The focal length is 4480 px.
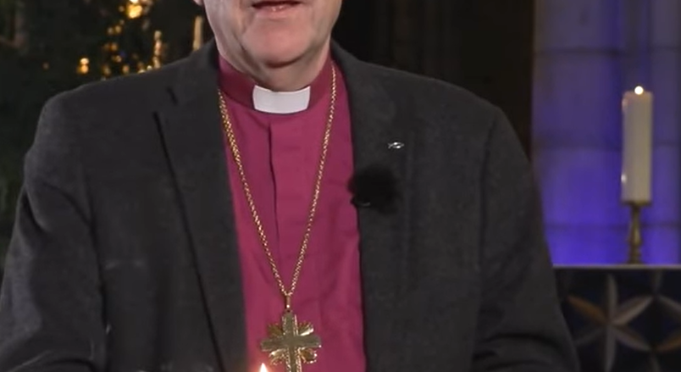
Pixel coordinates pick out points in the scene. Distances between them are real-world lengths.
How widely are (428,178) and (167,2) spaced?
12.9m

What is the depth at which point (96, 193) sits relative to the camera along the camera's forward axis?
14.5ft

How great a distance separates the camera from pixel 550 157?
20.3 meters

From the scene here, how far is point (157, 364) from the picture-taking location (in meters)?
4.36

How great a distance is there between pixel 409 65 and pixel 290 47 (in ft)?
80.2

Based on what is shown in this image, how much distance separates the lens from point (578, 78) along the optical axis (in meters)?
20.2

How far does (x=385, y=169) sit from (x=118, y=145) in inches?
10.7

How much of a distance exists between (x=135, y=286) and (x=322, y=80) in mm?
378

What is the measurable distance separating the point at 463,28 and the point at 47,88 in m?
13.2

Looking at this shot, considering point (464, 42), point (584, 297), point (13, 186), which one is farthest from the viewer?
point (464, 42)

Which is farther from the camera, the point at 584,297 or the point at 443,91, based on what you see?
the point at 584,297

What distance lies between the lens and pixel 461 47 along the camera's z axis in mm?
29330

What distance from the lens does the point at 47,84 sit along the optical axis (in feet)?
53.9

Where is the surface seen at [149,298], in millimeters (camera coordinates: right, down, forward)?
(-188, 111, 4392)

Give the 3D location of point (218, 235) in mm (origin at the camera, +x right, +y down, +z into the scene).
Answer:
(-120, 48, 4401)

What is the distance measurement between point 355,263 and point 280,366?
0.79 feet

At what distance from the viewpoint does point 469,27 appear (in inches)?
1160

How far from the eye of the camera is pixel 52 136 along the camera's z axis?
4.48 meters

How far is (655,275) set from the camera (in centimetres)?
1173

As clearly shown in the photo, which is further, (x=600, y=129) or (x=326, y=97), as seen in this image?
(x=600, y=129)

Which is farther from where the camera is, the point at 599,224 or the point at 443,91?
the point at 599,224

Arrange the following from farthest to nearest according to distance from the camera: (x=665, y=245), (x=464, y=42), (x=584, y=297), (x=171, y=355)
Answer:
(x=464, y=42) > (x=665, y=245) > (x=584, y=297) > (x=171, y=355)

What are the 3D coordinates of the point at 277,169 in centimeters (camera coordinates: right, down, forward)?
(-6, -2, 454)
